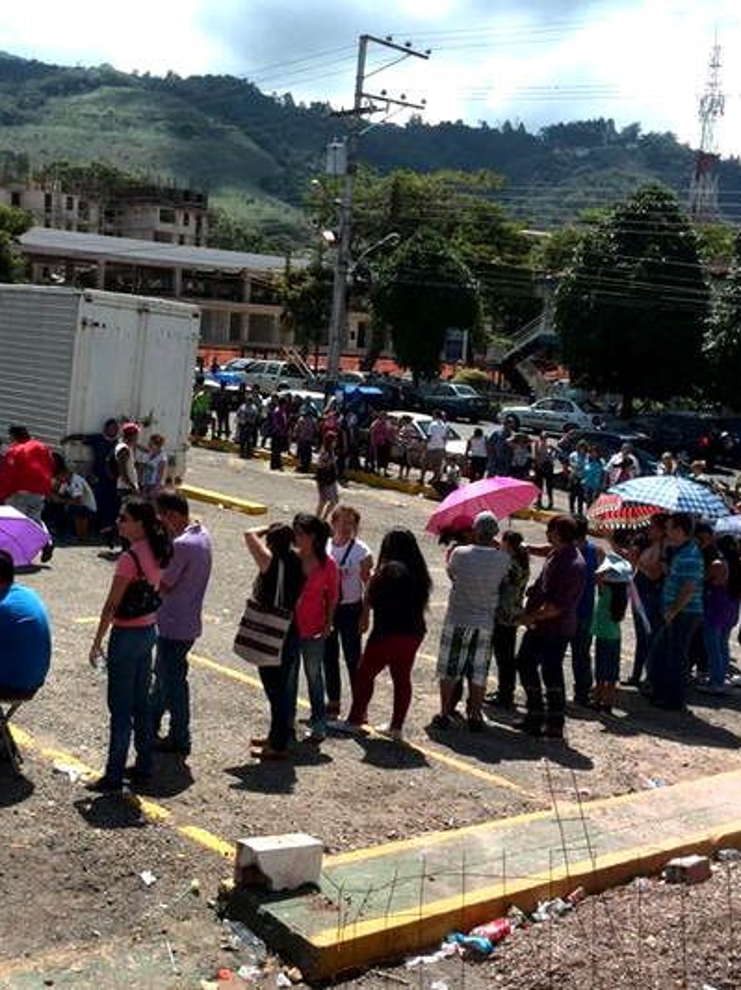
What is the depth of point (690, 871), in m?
6.758
